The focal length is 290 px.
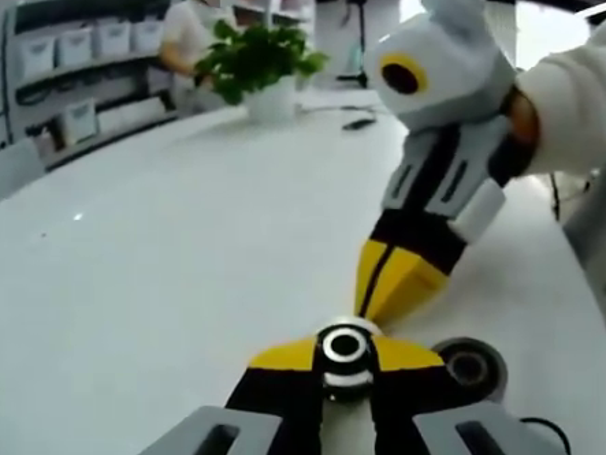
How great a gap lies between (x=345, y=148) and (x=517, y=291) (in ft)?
1.202

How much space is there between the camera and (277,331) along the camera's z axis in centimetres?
16.2

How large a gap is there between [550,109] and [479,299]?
0.140m

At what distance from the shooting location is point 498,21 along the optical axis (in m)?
2.888

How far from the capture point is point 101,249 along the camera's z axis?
25.5cm

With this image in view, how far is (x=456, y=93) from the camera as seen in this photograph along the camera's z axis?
0.388 ft

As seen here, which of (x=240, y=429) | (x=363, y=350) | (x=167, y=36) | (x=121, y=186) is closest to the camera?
(x=240, y=429)

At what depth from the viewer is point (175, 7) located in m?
1.046

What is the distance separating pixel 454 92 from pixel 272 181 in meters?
0.273

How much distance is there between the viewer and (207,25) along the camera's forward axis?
1.139 metres

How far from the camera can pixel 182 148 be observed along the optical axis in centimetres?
60.3

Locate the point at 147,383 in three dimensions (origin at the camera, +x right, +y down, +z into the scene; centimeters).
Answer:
(-9.0, 8.8, 12.9)

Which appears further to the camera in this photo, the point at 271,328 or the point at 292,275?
the point at 292,275

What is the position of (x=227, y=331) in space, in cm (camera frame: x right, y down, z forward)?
(-4.6, 6.3, 16.4)

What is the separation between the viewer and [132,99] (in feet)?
7.000

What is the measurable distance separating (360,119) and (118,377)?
2.235ft

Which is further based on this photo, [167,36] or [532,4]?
[532,4]

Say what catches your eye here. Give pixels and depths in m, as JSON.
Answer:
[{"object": "potted plant", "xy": [256, 56], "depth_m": 0.632}, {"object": "person", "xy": [186, 22], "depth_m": 1.080}]
